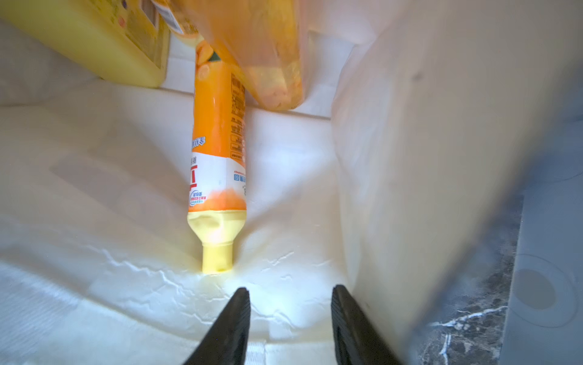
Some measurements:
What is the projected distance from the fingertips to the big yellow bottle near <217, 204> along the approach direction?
~9.5 cm
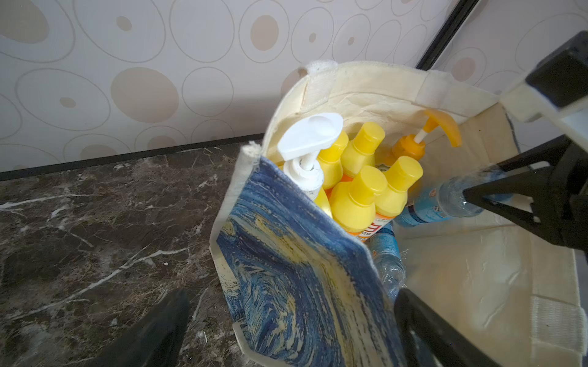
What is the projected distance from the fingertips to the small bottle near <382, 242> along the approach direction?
~21.7 cm
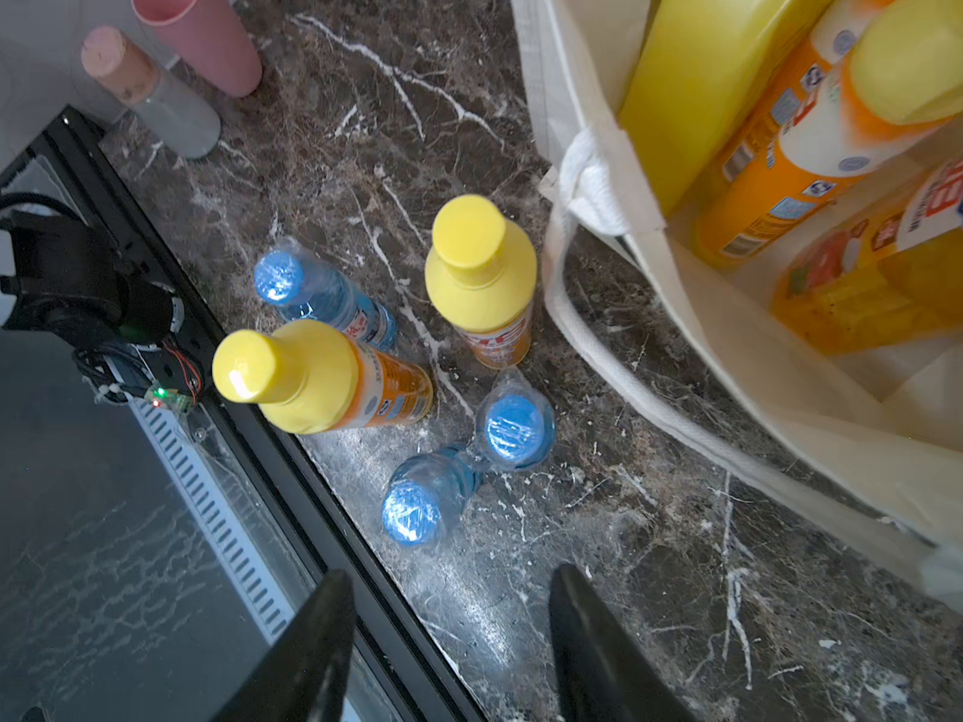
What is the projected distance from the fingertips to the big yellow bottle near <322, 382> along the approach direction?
~10.2 cm
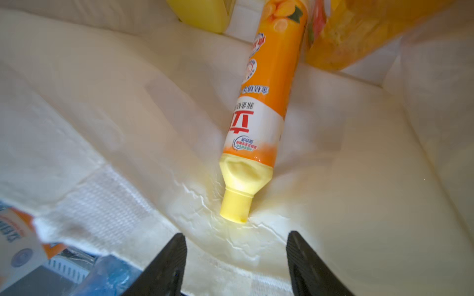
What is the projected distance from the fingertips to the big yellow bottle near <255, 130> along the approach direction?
~8.0 cm
